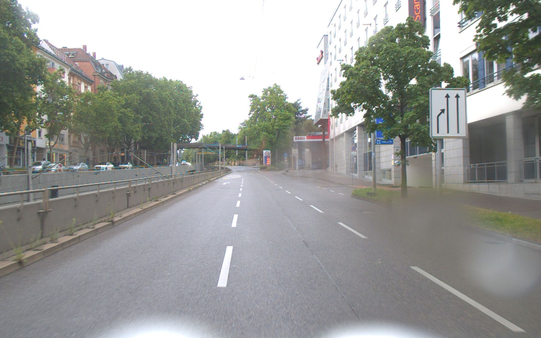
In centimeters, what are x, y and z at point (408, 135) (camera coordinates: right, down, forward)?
(610, -141, 2076)

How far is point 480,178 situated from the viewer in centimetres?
2780

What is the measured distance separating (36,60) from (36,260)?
40578mm

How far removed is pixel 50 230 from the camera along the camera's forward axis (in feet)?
30.4

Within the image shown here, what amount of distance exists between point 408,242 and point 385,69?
11.8m

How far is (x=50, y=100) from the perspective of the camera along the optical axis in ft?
250

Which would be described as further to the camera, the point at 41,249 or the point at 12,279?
the point at 41,249

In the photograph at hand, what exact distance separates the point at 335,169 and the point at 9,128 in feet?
131

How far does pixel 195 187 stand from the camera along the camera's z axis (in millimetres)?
30818

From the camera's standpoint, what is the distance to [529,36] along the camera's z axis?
10254mm

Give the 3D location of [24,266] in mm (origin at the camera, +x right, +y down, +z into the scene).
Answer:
(-3602, 1363, 6926)

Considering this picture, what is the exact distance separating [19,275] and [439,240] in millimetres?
7640

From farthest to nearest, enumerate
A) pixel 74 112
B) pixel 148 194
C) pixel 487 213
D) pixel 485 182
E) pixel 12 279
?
pixel 74 112, pixel 485 182, pixel 148 194, pixel 487 213, pixel 12 279

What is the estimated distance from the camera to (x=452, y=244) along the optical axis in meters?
9.36

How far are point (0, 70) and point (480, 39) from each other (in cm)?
4314

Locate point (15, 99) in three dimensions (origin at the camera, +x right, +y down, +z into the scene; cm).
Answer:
(-2276, -590, 4221)

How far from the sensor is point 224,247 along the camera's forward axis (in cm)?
890

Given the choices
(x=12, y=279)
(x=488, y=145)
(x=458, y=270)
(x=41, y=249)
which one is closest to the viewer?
(x=12, y=279)

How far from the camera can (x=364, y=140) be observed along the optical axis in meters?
50.3

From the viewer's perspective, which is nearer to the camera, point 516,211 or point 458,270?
point 458,270

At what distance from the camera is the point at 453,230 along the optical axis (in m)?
11.3

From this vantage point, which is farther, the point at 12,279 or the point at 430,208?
the point at 430,208

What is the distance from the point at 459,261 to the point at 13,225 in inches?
289
